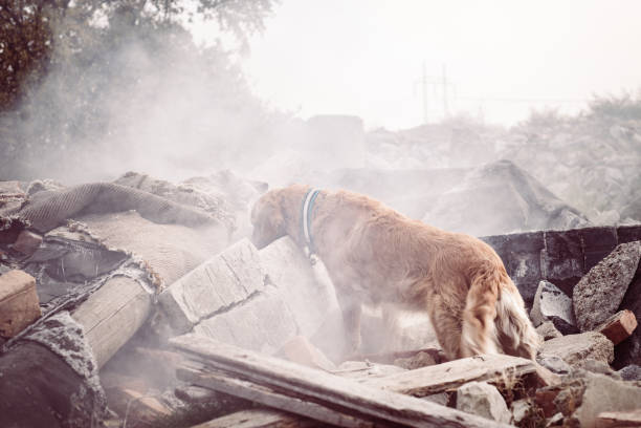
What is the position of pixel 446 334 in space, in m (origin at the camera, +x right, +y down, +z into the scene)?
(0.80, 0.76, 2.74)

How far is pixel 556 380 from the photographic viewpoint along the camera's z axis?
223 centimetres

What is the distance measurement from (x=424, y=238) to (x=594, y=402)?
151cm

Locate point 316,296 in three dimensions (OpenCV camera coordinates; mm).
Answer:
(-36, 806, 4227)

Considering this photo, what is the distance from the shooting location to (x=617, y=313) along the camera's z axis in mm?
3299

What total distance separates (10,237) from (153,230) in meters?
1.13

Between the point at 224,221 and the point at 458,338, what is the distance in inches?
117

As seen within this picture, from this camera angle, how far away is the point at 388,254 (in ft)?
10.9

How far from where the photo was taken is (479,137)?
1580 centimetres

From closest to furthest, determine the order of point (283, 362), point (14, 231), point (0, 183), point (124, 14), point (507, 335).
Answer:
1. point (283, 362)
2. point (507, 335)
3. point (14, 231)
4. point (0, 183)
5. point (124, 14)

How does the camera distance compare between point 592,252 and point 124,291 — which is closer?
point 124,291

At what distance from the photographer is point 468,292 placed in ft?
8.93

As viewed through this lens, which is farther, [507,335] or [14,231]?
[14,231]

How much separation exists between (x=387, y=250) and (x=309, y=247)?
3.30 feet

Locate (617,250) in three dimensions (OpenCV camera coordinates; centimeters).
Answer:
(249, 30, 361)

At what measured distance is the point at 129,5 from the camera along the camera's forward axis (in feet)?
29.5

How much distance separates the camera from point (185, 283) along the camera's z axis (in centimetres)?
296

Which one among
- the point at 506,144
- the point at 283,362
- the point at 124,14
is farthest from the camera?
the point at 506,144

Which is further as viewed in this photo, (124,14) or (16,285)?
(124,14)

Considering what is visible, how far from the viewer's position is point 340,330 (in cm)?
415

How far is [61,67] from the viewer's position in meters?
7.26

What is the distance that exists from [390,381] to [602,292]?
245 centimetres

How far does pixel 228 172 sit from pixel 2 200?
267 cm
